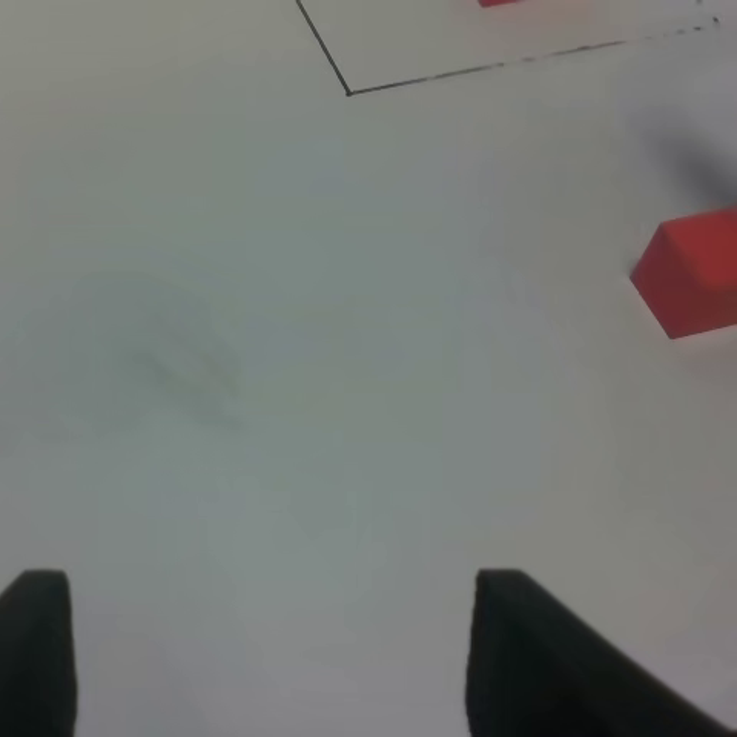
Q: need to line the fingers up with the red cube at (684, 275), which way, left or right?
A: right
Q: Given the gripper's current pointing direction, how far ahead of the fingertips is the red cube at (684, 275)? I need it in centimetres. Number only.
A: 29.9
